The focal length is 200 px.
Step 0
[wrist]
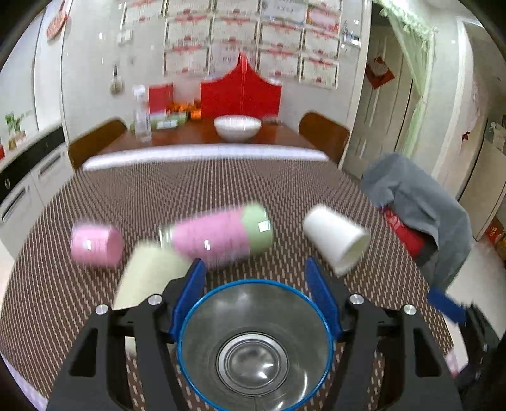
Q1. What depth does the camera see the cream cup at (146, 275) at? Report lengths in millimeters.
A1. 148mm.

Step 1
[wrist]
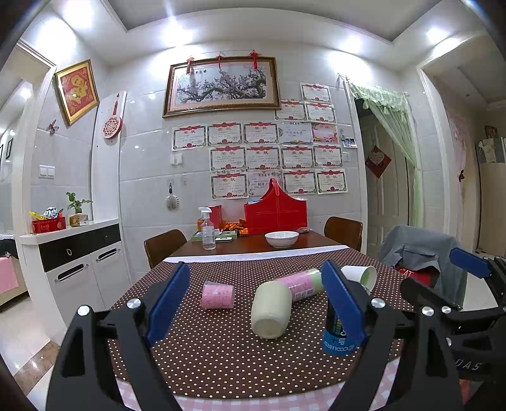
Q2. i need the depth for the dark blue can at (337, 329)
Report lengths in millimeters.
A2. 229mm.

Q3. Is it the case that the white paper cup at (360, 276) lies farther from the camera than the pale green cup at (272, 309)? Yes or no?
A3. Yes.

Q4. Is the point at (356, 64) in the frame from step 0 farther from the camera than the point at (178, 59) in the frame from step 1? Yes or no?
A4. No.

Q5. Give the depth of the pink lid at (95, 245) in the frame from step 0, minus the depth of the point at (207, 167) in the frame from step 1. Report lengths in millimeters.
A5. -1225mm.

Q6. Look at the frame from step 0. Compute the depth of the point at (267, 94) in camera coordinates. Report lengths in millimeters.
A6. 853mm.

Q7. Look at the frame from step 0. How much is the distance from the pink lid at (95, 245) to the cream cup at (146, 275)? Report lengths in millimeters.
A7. 117mm.

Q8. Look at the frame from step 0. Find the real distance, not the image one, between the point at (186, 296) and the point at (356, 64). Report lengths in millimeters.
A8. 1533mm.

